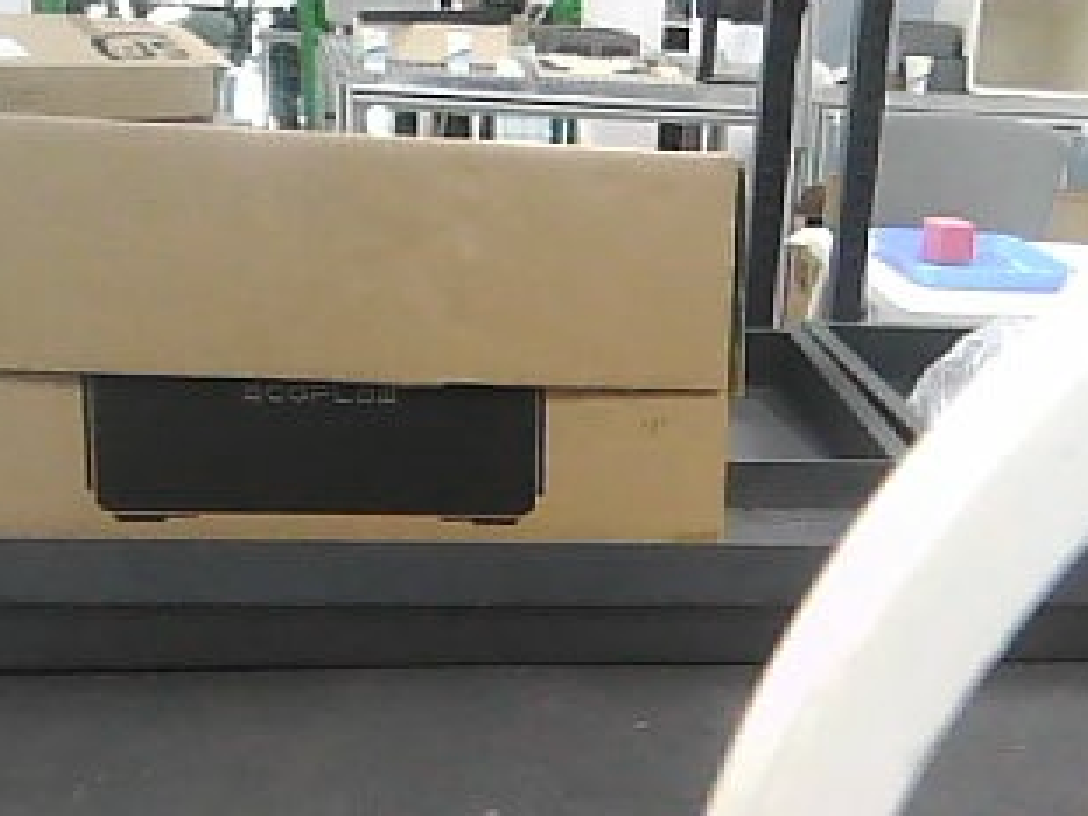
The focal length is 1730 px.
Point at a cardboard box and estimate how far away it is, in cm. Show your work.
Position in the image: (138, 330)
Opposite edges: (283, 534), (288, 135)
Size in the image = sqrt((288 - 283)**2 + (534 - 135)**2) = 399 px
Real size ~ 20.7 cm
Depth = focal length * real size / size in the image = 1730 * 20.7 / 399 = 89.8 cm
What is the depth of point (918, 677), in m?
0.086
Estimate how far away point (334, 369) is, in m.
0.913
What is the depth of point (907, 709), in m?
0.087
